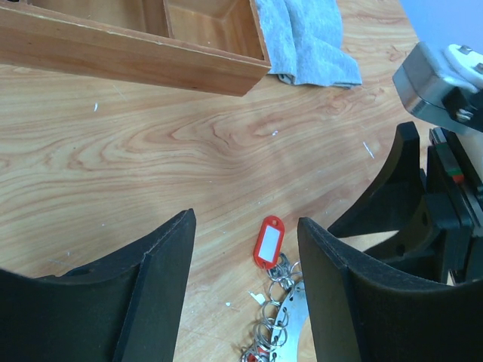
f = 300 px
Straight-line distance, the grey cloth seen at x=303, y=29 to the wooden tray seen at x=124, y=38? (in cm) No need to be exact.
about 22 cm
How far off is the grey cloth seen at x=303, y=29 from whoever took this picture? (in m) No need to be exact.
about 0.33 m
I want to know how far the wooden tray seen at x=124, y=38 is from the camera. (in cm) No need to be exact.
about 19 cm
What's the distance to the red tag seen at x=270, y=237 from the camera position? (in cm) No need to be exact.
about 26 cm
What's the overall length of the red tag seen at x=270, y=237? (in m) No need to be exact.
about 0.05 m
